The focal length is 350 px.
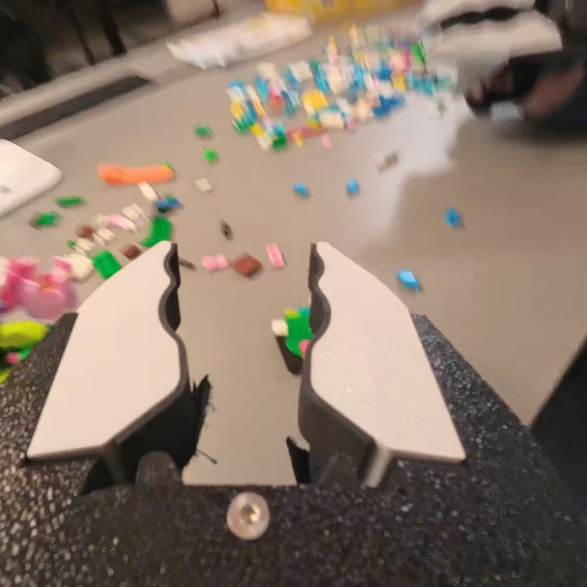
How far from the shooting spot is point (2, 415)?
61 millimetres

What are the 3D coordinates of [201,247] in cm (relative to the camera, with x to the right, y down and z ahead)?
(-7.9, -3.9, 27.7)

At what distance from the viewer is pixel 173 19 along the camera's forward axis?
345.7 centimetres

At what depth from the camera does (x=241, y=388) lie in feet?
0.67

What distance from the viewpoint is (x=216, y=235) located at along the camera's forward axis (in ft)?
0.94

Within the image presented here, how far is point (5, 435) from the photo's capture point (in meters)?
0.06

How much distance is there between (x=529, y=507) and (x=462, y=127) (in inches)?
15.62

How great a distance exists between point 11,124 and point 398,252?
0.56m

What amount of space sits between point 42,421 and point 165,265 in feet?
0.18

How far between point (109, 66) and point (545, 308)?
737 mm

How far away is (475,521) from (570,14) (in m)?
0.37

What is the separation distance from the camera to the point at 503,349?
0.22 metres

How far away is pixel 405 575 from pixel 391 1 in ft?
2.83

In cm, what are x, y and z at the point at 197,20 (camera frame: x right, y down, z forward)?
(-107.2, -297.3, 350.2)

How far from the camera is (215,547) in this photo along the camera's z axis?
0.157 ft

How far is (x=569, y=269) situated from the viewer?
10.09 inches

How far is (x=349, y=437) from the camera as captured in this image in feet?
0.23

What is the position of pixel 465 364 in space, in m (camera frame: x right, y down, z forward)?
(0.036, 0.015, 0.086)
